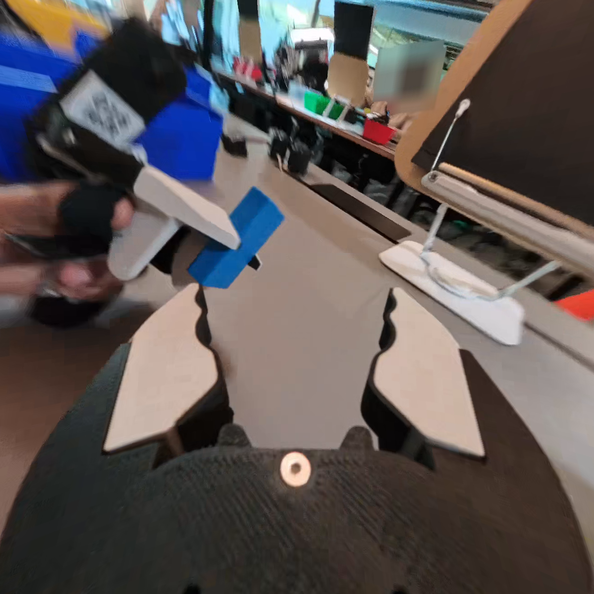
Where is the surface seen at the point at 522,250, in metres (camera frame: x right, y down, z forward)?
(3.038, -0.633, 3.364)

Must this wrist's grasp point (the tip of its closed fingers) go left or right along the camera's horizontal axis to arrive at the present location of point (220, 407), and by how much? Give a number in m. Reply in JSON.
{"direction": "left", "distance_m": 0.022}

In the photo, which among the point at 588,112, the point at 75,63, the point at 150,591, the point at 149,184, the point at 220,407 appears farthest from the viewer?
the point at 75,63

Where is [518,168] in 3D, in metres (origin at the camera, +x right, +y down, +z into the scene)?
(0.246, -0.143, 0.277)

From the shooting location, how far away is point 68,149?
0.398 feet

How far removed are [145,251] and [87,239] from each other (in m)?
0.031

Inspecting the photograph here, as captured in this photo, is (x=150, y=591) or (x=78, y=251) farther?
(x=78, y=251)

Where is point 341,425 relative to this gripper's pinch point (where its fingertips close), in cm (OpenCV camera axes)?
(3.4, 10.6, 4.7)

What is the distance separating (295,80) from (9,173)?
2.999m

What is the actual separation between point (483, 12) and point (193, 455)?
25.704ft

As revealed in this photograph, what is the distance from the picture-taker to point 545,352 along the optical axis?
0.350 m

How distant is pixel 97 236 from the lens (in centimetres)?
13.0

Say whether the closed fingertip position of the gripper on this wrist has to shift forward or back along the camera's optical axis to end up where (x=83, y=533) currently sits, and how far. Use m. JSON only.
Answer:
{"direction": "back", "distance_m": 0.101}

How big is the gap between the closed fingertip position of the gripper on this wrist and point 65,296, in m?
0.155

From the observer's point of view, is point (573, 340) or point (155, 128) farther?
point (573, 340)

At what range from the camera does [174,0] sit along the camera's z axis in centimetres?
293.2

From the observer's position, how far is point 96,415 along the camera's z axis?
0.063m

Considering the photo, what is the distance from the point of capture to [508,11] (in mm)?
289

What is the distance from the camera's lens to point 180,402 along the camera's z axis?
0.219 ft

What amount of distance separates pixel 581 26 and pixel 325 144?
6.000 feet

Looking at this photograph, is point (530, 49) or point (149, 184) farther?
point (530, 49)

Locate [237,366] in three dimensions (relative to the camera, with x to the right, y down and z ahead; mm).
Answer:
(-49, 57, 205)

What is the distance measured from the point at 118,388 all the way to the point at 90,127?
200 mm

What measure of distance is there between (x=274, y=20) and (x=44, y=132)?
23.654 feet

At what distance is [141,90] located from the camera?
0.174 m

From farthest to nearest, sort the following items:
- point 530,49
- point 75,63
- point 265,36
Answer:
point 265,36, point 75,63, point 530,49

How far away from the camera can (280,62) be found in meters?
1.783
